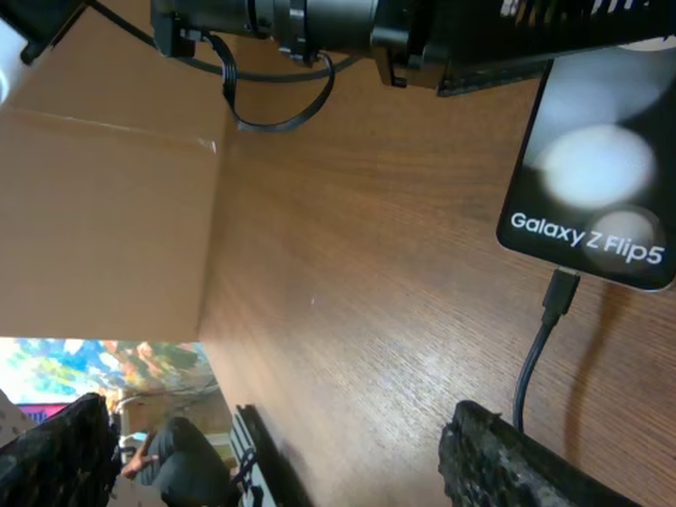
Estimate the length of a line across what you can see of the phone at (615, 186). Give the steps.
True size ≈ 9.4 cm
Opposite edges: (588, 272), (658, 50)
Size in pixels = sqrt((658 - 588)^2 + (272 - 50)^2) = 233 px
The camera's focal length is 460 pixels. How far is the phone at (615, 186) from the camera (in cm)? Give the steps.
Depth = focal length * true size / size in pixels = 460 * 9.4 / 233 = 18.6 cm
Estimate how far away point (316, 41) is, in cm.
18.6
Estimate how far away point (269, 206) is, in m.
0.602
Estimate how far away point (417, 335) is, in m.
0.315
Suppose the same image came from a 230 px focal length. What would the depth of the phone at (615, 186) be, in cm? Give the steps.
Depth = focal length * true size / size in pixels = 230 * 9.4 / 233 = 9.3 cm
